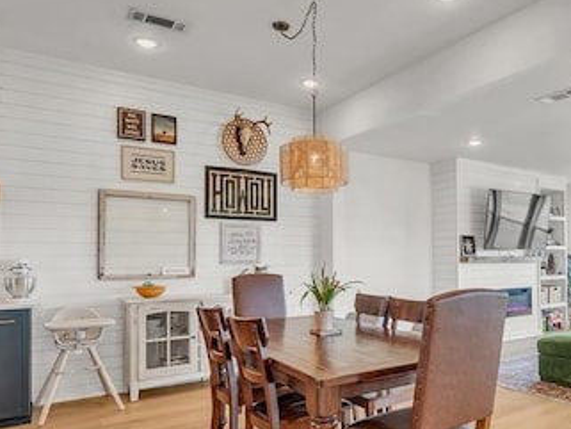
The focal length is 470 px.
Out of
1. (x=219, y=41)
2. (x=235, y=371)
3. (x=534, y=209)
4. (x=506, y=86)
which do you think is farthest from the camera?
(x=534, y=209)

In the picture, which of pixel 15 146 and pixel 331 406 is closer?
pixel 331 406

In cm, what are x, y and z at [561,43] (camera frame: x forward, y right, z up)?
(280, 174, 108)

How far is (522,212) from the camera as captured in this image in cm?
666

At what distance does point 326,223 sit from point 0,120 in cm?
307

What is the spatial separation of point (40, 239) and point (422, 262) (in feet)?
14.5

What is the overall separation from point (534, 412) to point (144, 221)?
3911 mm

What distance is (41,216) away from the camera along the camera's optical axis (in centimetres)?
461

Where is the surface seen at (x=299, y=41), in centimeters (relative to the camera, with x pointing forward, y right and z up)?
(397, 16, 136)

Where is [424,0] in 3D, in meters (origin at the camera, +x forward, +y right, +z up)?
(3.14, 0.94, 1.40)

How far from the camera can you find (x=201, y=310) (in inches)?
120

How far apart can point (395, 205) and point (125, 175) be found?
3.26m

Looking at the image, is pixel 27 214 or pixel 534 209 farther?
pixel 534 209

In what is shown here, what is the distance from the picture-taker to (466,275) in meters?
6.24

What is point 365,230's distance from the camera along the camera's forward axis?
5945mm

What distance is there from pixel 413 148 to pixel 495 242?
1.97 meters

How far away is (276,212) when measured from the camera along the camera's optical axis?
5.49 m

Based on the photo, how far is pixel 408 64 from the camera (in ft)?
13.7

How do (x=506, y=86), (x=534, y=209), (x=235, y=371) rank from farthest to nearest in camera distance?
(x=534, y=209) → (x=506, y=86) → (x=235, y=371)

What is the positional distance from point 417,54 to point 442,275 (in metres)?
3.45

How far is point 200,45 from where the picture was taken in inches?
167

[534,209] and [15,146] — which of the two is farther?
[534,209]

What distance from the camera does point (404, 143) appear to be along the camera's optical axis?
5478mm
